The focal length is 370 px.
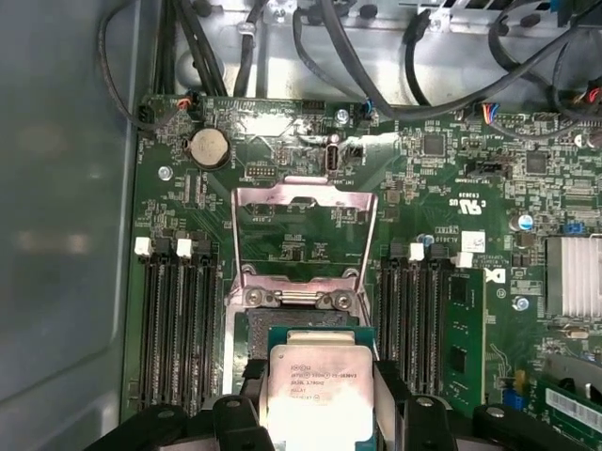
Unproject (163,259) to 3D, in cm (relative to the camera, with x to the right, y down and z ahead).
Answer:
(-6.9, 1.5, 18.9)

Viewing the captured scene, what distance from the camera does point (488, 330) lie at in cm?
20.0

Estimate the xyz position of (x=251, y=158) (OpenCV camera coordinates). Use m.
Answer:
(-0.026, -0.039, 0.203)

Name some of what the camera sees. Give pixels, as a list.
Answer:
- cpu cover (306, 195)

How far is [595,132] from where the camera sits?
207 millimetres

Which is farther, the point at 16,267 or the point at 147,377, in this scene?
the point at 147,377

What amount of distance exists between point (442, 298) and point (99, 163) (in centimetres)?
18.1

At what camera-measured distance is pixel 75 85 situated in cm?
14.7

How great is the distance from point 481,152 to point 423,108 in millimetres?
41

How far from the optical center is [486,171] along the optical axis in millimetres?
200

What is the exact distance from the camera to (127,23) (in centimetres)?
18.7

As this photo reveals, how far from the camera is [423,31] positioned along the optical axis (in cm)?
21.5

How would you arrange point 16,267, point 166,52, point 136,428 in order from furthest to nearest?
point 166,52 → point 16,267 → point 136,428

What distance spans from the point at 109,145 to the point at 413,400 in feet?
0.55

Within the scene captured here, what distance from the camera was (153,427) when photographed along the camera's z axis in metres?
0.10

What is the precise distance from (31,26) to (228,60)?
118 mm

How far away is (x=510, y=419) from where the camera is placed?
0.10 meters

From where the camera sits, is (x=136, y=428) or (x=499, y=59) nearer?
(x=136, y=428)
